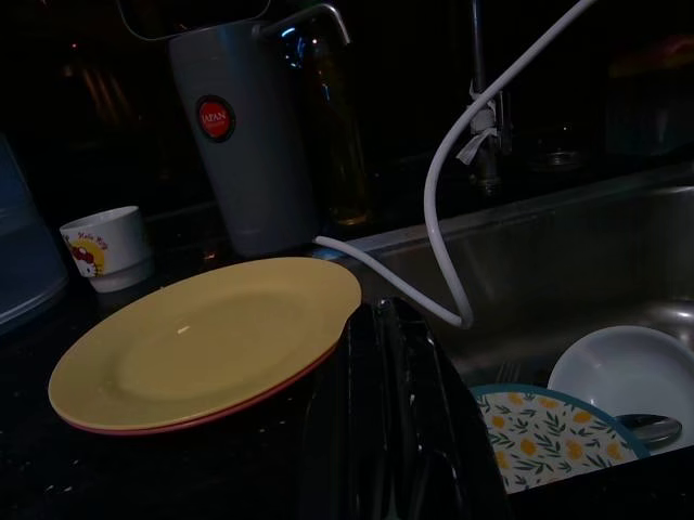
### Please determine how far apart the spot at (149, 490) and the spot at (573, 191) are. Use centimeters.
57.3 cm

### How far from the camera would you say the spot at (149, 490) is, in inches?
8.5 in

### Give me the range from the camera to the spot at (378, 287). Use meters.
0.540 m

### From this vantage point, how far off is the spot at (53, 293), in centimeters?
50.7 cm

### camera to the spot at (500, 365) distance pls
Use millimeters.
601 mm

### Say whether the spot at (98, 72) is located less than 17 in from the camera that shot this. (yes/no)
no

